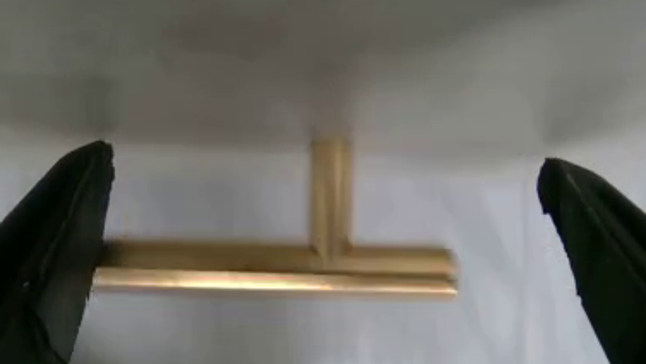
From the camera, how far is the point at (355, 347)?
Somewhere near 53.6 cm.
Estimate the distance between the camera and the point at (382, 229).
Around 52.3 cm.
The point at (470, 349) to the point at (382, 229), how far?
About 14.8 cm.
